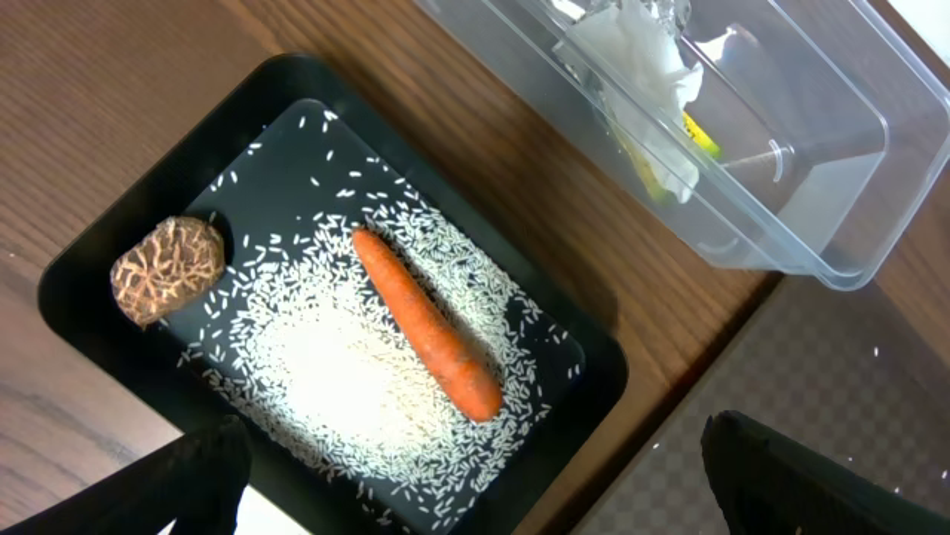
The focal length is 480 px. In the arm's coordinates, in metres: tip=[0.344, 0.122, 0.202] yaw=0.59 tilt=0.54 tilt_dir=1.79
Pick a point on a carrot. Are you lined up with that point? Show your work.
Carrot: at (466, 381)
Where the gripper would land: (405, 338)
Offset right in the image ≈ 0.035 m
Offset up in the image ≈ -0.023 m
Image right, in the arm's axes = (cos(yaw), sin(yaw)) = (cos(0.59), sin(0.59)) = (0.831, 0.556)
Image up, in the arm's axes = (-sin(yaw), cos(yaw)) = (-0.556, 0.831)
Move = offset right × image right + offset up × image up = 0.035 × (0.831, 0.556) + (-0.023) × (-0.556, 0.831) = (0.042, 0.000) m
New position = tip + move = (0.344, 0.122) + (0.042, 0.000) = (0.386, 0.122) m
Length of the move = √(0.042² + 0.000²) = 0.042 m
Lined up (within 0.02 m)? 0.042 ≥ 0.02, so no
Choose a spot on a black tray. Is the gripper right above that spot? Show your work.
Black tray: at (134, 354)
Where the gripper would land: (405, 338)
Offset right in the image ≈ -0.148 m
Offset up in the image ≈ -0.009 m
Image right, in the arm's axes = (cos(yaw), sin(yaw)) = (cos(0.59), sin(0.59)) = (0.831, 0.556)
Image up, in the arm's axes = (-sin(yaw), cos(yaw)) = (-0.556, 0.831)
Move = offset right × image right + offset up × image up = -0.148 × (0.831, 0.556) + (-0.009) × (-0.556, 0.831) = (-0.118, -0.090) m
New position = tip + move = (0.344, 0.122) + (-0.118, -0.090) = (0.226, 0.032) m
Length of the move = √((-0.118)² + (-0.090)²) = 0.148 m
Lined up (within 0.02 m)? 0.148 ≥ 0.02, so no
